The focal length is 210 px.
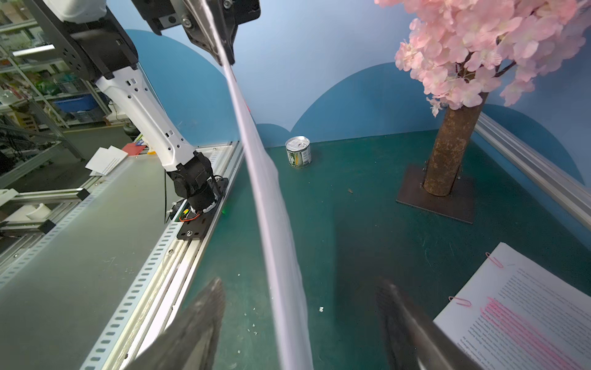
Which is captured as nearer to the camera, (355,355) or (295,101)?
(355,355)

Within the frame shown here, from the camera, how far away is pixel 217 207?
1.902 ft

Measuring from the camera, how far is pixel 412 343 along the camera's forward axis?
70 millimetres

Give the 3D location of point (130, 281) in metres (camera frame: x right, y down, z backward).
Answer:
(-0.361, 0.221, -0.452)

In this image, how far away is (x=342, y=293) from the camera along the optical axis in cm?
37.1

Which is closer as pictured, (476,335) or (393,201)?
(476,335)

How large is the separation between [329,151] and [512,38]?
1.619 feet

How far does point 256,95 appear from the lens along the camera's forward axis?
71.3 centimetres

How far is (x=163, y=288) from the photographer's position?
1.406 feet

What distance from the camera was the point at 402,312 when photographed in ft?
0.246

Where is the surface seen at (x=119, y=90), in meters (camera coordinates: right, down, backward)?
(-0.307, -0.133, -0.360)

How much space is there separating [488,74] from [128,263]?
0.776 metres

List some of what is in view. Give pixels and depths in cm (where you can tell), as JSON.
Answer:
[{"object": "pink-banded document", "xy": [518, 314], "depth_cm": 31.1}, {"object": "small tin can", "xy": [297, 155], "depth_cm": 63.0}, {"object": "paper", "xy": [278, 255]}]

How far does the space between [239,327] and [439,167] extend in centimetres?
48.8

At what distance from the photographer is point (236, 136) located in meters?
0.826

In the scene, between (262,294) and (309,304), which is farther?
(262,294)

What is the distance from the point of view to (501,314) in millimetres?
314

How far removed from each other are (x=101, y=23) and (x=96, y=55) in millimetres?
53
